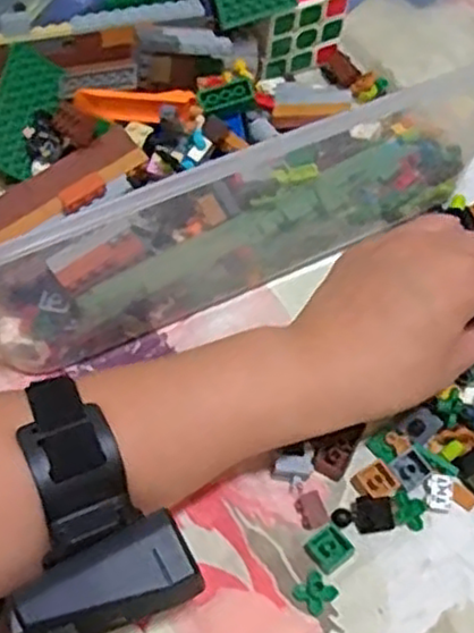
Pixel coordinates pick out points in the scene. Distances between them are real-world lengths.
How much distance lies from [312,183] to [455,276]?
0.12 m

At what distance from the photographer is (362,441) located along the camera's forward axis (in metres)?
0.39

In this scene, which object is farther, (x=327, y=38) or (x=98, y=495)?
(x=327, y=38)

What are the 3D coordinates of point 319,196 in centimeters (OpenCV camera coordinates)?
(4.5, -6.6, 43.9)

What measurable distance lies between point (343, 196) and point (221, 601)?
224 mm

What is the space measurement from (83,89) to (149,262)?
4.69 inches

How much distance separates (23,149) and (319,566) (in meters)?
0.28

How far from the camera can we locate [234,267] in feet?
1.40

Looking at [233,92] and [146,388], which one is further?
[233,92]

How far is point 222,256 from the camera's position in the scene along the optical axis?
16.41 inches

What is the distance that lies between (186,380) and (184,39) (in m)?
0.23

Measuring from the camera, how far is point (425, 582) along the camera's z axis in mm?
357

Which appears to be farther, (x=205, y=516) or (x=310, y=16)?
(x=310, y=16)

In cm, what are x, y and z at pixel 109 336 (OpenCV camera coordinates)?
(-6.9, 1.1, 41.5)

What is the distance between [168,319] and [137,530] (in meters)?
0.14

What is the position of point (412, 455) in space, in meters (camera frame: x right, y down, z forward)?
(0.084, 0.067, 0.378)

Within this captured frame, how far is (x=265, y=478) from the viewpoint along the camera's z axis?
0.38 metres

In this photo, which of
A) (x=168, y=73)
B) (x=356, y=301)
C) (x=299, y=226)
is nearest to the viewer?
(x=356, y=301)

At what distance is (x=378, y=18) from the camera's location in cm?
56.5

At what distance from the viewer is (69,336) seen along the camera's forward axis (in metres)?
0.42

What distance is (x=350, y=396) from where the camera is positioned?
13.40 inches

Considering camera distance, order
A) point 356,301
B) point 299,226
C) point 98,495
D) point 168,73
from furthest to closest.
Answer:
point 168,73 → point 299,226 → point 356,301 → point 98,495

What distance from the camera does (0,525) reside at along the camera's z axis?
302 mm
